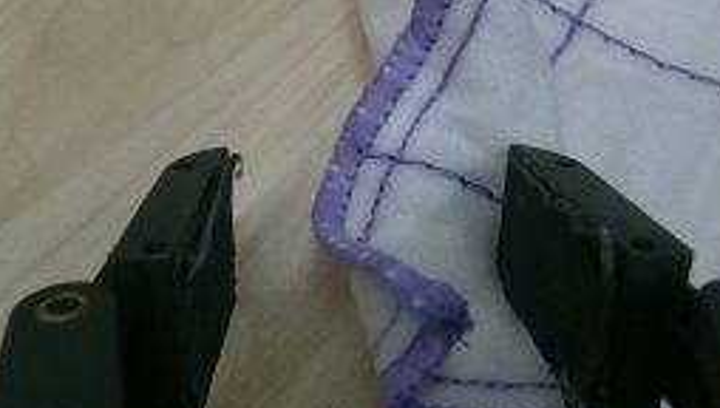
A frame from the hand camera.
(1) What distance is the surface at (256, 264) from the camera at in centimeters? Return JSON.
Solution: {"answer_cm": 11.5}
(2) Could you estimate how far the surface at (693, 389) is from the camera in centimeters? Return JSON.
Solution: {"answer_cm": 6.8}
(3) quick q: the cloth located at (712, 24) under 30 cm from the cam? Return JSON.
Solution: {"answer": true}
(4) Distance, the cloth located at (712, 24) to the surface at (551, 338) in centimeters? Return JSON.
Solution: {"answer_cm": 9.7}
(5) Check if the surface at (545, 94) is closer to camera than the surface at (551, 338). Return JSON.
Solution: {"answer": false}
